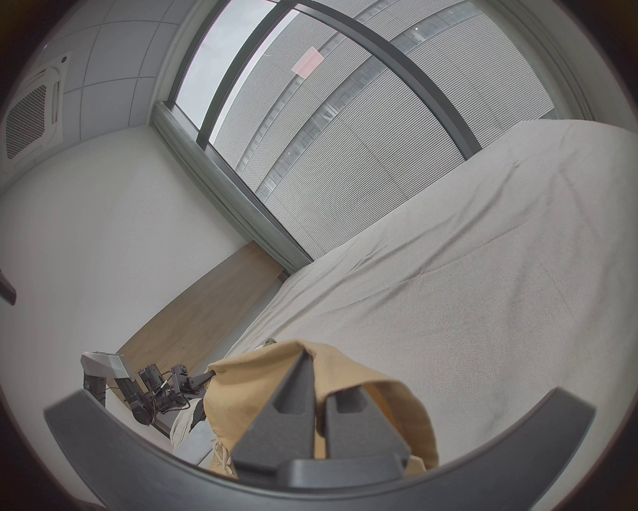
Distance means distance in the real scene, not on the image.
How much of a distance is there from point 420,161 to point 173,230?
1809mm

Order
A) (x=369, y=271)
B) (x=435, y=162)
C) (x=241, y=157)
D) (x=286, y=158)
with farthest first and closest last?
(x=241, y=157) → (x=286, y=158) → (x=435, y=162) → (x=369, y=271)

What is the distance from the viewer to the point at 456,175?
586 mm

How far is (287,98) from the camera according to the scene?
0.94 m

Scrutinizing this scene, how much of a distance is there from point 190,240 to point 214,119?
110.5 cm

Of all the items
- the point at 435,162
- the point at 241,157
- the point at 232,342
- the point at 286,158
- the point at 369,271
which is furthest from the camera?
the point at 241,157

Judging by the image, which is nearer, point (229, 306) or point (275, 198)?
point (229, 306)

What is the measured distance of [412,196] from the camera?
0.97 metres

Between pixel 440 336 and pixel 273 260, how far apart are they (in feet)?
4.77

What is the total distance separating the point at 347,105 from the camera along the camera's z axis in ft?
2.79

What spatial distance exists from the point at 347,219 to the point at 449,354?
1.14 metres

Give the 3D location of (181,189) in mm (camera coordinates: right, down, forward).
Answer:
(-1276, -624, 1285)

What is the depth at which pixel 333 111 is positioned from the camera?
0.90m

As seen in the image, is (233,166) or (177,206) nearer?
(177,206)

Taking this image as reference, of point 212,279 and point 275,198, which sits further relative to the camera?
point 275,198

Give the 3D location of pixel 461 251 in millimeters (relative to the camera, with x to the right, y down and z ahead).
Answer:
(293, -9, 289)

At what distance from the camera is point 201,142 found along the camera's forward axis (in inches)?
50.74

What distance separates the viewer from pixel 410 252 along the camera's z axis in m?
0.44

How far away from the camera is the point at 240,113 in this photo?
109.9 cm

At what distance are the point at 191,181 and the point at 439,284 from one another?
2.02 m

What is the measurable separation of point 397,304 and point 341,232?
1.02m

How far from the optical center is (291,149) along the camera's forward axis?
114.0 cm

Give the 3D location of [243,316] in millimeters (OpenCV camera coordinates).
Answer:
(-528, 422, 1126)
